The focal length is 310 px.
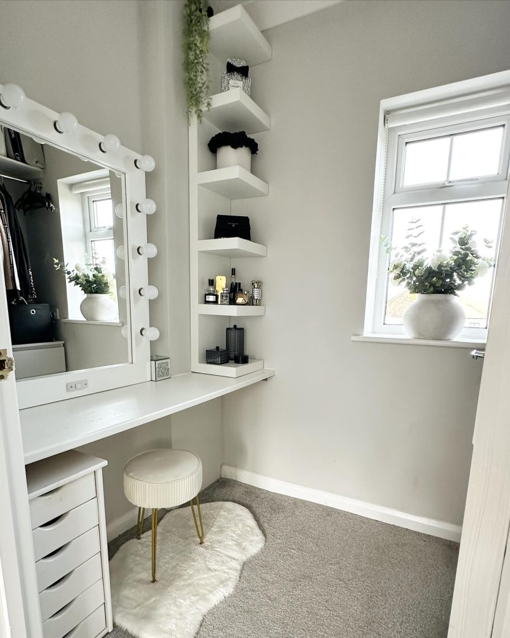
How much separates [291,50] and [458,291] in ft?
5.15

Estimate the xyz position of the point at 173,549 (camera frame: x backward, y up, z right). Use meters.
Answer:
(-1.44, -1.07, -0.38)

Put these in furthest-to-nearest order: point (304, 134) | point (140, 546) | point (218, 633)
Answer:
point (304, 134), point (140, 546), point (218, 633)

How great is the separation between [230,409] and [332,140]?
171 cm

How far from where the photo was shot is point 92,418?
106 cm

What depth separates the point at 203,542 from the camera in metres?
1.48

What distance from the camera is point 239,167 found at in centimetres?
158

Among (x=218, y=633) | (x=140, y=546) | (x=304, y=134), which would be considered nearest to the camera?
(x=218, y=633)

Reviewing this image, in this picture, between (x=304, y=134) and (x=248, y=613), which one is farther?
(x=304, y=134)

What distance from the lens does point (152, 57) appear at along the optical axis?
149 centimetres

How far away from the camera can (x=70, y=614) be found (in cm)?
95

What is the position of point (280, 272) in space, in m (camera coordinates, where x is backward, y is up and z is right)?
(-1.84, 0.28, 0.15)

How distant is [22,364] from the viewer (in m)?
1.12

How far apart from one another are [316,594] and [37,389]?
135cm

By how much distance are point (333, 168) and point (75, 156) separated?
123 centimetres

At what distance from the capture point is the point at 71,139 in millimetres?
1207

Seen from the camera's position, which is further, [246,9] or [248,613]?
[246,9]

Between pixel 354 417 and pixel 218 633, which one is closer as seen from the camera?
pixel 218 633

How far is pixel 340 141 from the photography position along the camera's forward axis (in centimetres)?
163

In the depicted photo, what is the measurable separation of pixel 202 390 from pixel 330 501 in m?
1.06

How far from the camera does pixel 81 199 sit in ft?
4.25

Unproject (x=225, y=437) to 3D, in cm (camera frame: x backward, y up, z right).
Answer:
(-210, -80, -20)

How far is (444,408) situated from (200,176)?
5.68 feet
